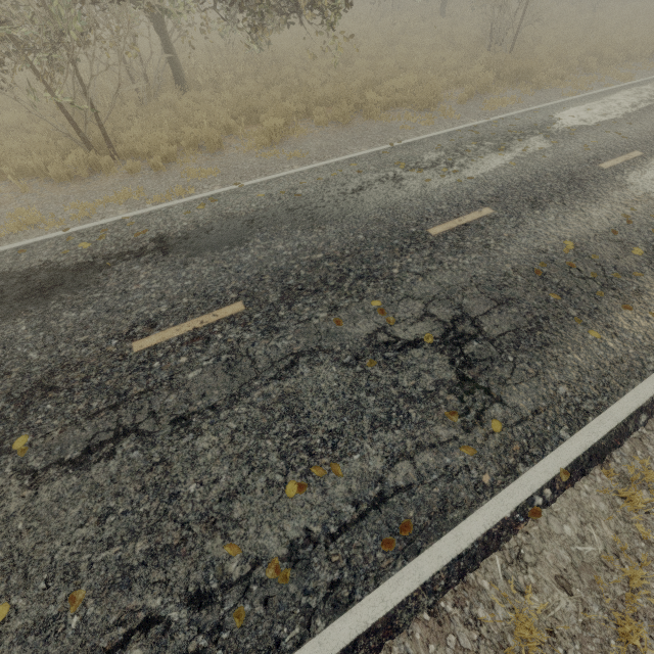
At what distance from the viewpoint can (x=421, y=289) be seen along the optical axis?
487cm

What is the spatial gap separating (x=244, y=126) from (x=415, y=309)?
9.10 m

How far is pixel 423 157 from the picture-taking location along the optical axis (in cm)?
784

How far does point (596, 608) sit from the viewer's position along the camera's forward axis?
2.78 m

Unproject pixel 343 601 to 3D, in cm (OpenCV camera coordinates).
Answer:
(14, 226, 269)

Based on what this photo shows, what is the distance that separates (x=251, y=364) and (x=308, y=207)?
369cm

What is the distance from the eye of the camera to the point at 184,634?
2.55 metres

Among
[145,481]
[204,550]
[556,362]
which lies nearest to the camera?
[204,550]

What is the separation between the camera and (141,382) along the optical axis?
3891mm

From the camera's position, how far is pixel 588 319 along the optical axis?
4551 millimetres

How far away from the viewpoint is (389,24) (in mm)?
18672

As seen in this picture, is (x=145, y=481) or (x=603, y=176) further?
(x=603, y=176)

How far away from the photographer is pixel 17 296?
16.0ft

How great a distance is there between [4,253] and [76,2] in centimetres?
579

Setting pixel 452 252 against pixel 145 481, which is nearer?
pixel 145 481

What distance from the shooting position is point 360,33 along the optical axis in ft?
60.5

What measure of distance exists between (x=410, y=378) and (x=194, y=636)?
3.05 meters

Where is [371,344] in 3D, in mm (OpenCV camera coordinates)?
(576, 232, 4238)

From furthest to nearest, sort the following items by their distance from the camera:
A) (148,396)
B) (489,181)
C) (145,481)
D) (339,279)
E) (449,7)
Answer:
(449,7), (489,181), (339,279), (148,396), (145,481)

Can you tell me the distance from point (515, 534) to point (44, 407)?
16.8ft

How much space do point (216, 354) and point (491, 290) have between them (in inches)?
158

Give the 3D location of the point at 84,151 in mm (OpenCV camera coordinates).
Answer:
(-5966, -4308, 8039)

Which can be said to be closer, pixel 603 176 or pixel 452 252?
pixel 452 252
